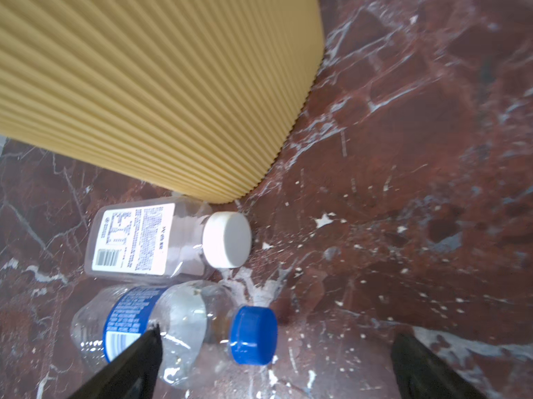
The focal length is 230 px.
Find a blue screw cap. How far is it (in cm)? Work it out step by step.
Position in the image: (255, 321)
Edges: (230, 334), (277, 336)
Size in pixels = √((277 − 230)² + (336 − 334)²) = 47 px
Physical size ≈ 2.9 cm
Depth = focal length × physical size / size in pixels = 230 × 2.9 / 47 = 14.2 cm
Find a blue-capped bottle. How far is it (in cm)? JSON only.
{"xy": [213, 333], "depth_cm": 14.4}
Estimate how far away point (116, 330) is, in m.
0.155
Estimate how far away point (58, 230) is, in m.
0.329
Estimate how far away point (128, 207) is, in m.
0.211
